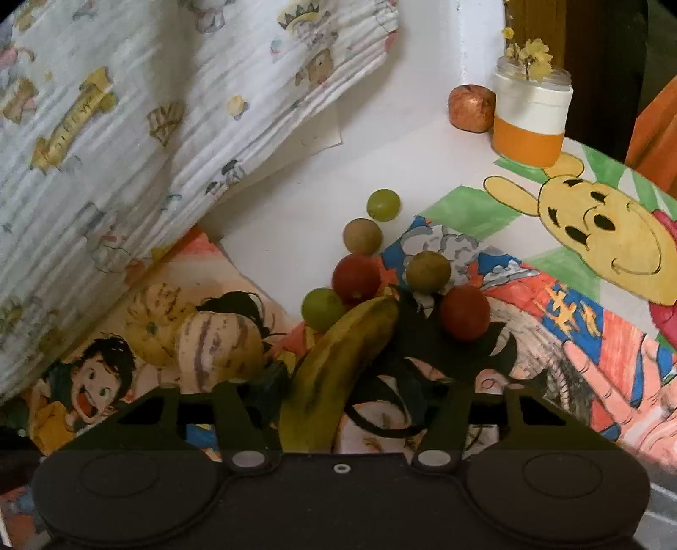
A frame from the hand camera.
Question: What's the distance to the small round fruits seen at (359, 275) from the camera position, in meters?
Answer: approx. 0.183 m

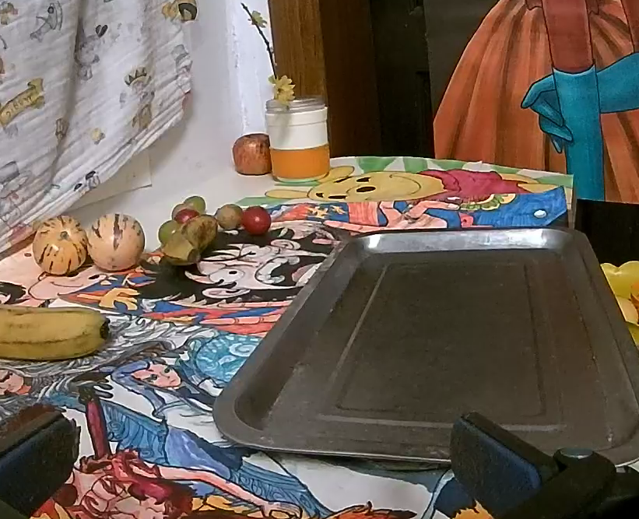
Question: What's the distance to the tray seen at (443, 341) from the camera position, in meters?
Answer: approx. 0.332 m

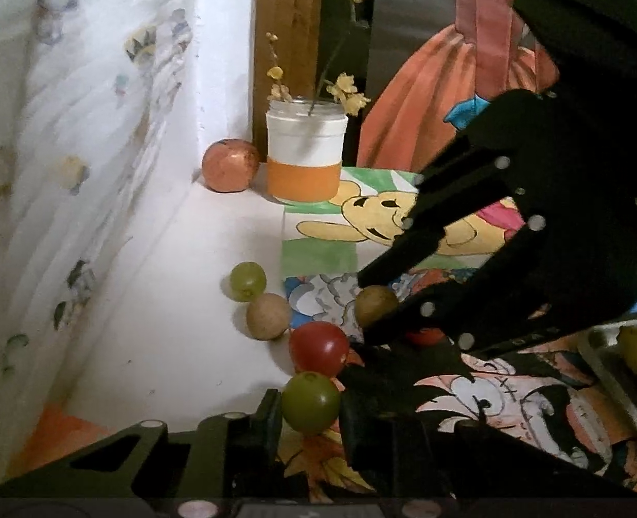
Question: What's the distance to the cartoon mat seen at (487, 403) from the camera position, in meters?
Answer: approx. 0.185 m

